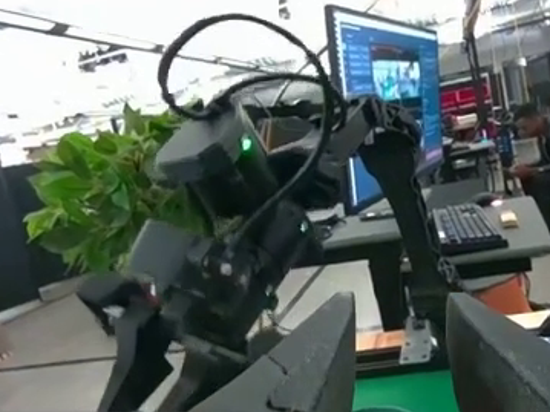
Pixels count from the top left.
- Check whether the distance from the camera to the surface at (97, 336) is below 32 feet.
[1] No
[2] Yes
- [2]
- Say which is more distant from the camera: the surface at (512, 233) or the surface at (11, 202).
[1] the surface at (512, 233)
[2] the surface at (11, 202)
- [2]
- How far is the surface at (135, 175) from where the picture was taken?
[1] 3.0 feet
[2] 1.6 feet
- [2]
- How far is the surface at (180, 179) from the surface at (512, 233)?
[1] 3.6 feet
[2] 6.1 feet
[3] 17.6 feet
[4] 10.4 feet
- [1]
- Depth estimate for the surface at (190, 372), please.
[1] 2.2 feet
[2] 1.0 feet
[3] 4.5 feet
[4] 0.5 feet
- [2]
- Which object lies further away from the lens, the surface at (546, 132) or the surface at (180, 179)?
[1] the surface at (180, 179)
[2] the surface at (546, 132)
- [2]
